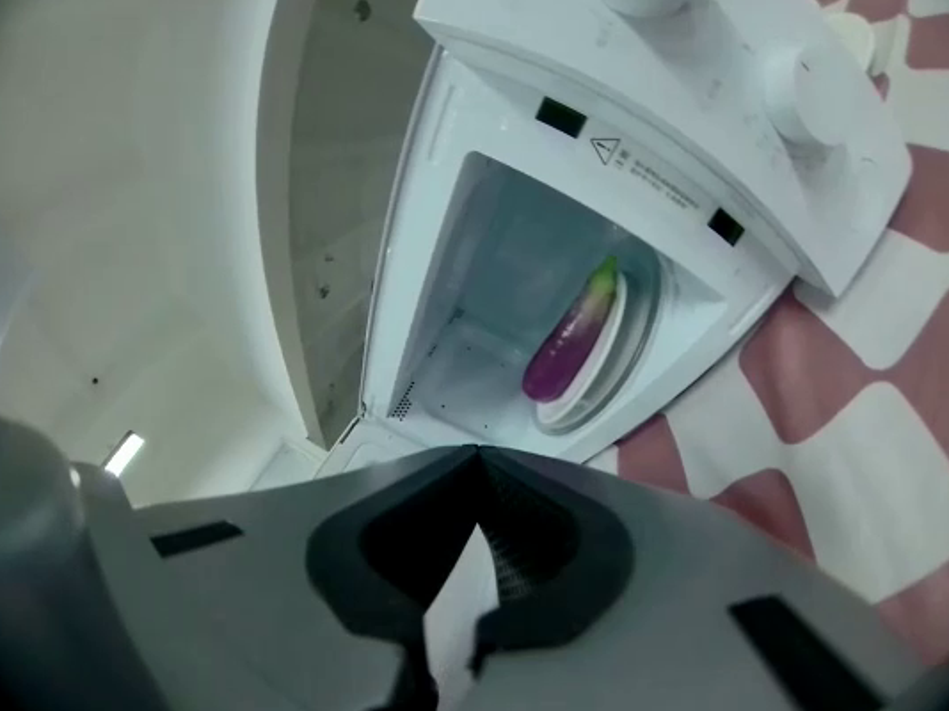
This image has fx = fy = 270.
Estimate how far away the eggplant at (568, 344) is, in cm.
29.1
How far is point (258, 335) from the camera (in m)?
1.670
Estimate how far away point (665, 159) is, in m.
0.100
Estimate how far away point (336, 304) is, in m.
3.382
